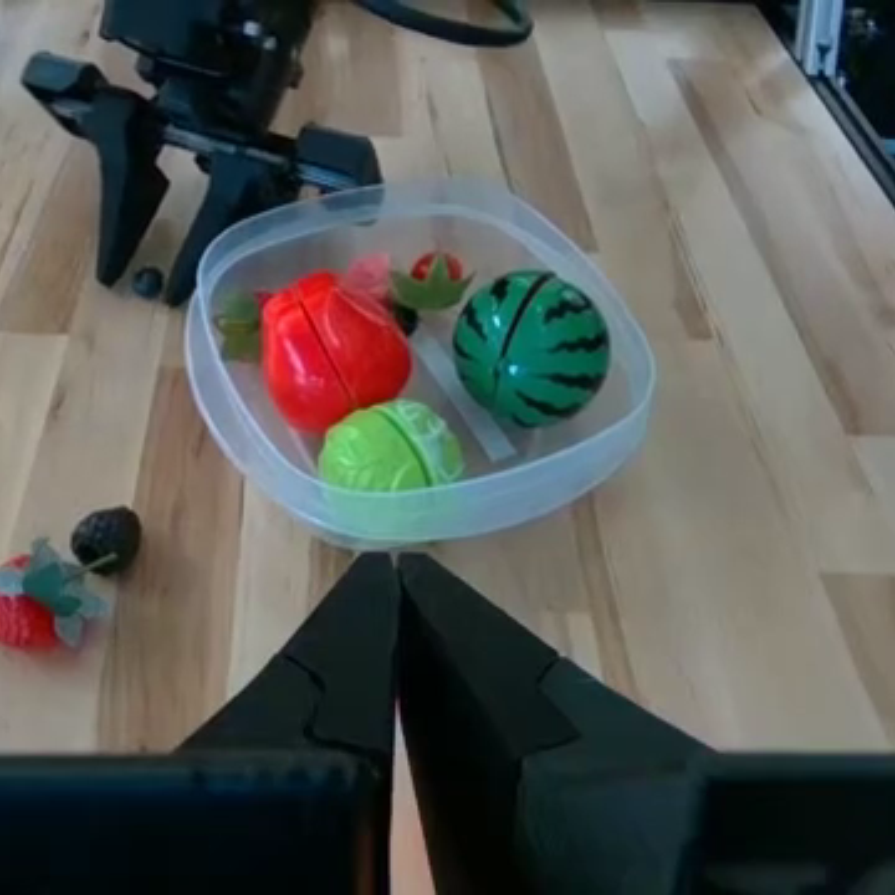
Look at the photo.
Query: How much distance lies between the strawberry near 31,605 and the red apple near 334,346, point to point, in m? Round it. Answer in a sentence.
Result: The strawberry near 31,605 and the red apple near 334,346 sit about 0.14 meters from each other.
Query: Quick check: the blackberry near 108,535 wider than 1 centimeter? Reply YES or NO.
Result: YES.
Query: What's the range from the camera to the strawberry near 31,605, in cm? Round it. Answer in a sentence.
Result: The strawberry near 31,605 sits 27 centimeters from the camera.
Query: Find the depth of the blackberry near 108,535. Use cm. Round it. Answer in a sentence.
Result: The camera sees the blackberry near 108,535 at a depth of 29 centimeters.
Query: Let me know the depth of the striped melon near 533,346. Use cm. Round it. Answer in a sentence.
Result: The camera is separated from the striped melon near 533,346 by 30 centimeters.
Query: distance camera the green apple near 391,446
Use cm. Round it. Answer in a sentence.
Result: From the lens, the green apple near 391,446 is about 29 centimeters away.
